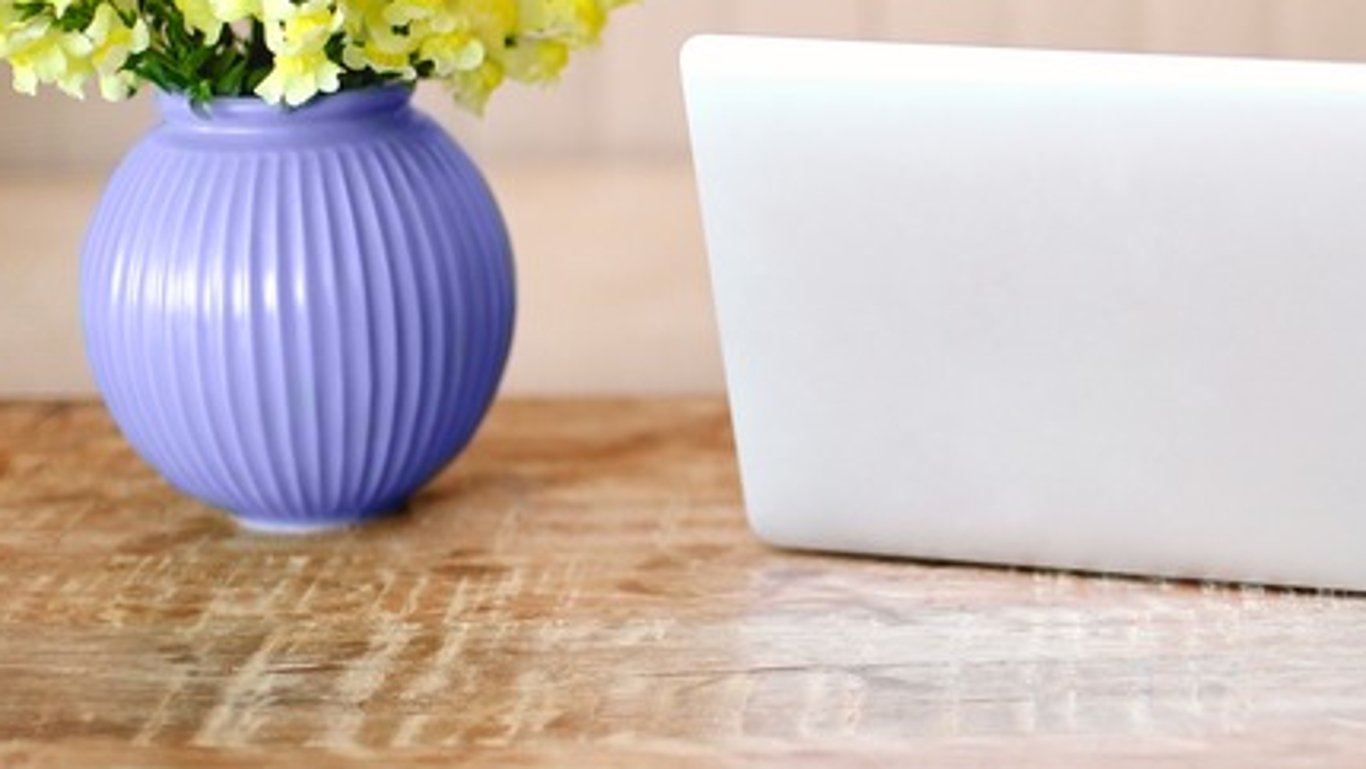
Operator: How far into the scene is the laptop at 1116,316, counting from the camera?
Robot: 1.72 metres.
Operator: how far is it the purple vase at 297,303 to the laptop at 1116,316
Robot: 0.38 metres.
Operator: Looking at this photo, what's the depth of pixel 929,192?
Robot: 1.72 metres.
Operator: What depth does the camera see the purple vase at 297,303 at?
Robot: 1.85 metres.
